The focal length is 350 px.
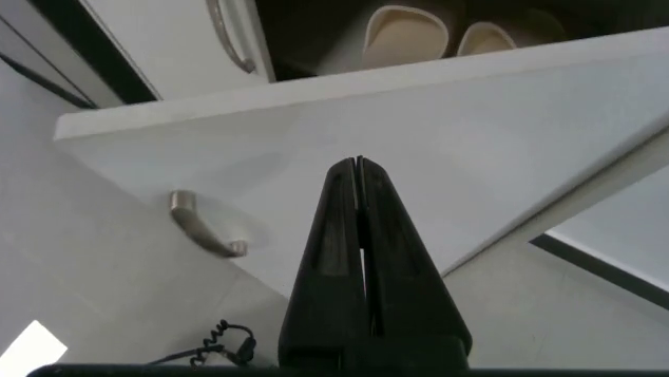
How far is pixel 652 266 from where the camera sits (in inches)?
26.45

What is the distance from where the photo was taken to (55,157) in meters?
1.111

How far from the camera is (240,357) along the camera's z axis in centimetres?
83.4

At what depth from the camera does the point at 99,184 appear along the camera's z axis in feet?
3.478

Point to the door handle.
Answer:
[194, 228]

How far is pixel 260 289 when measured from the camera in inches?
35.27
